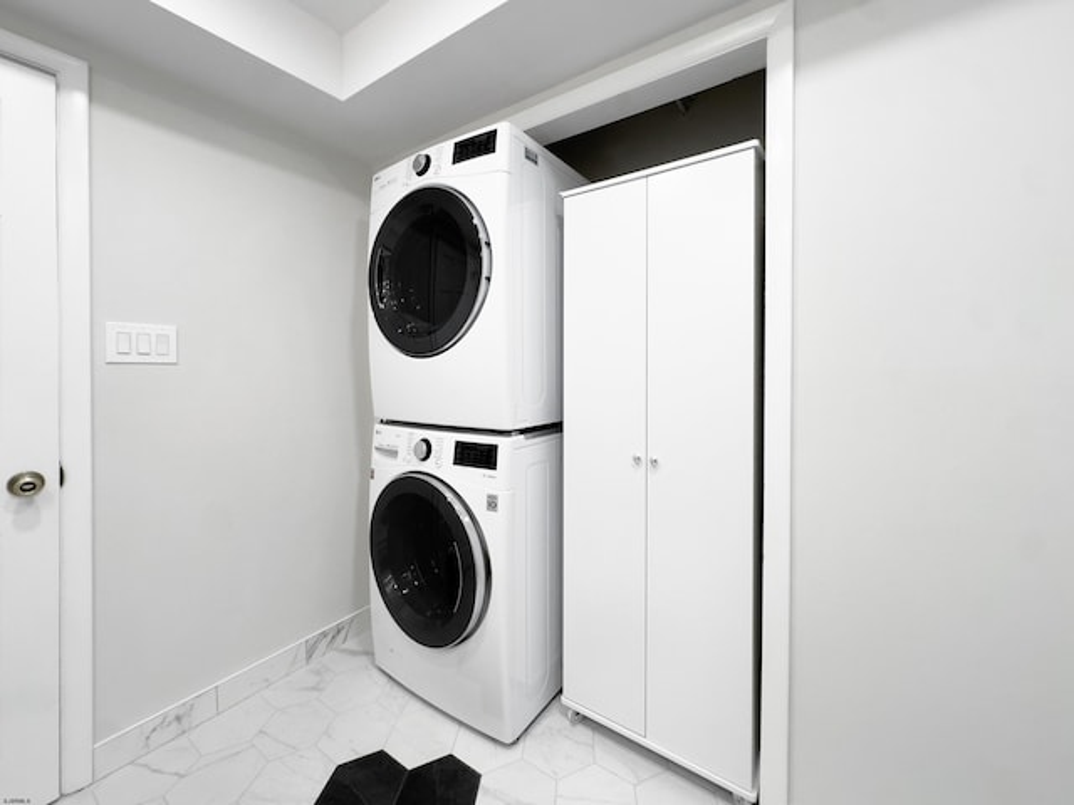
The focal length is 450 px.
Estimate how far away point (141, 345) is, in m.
1.396
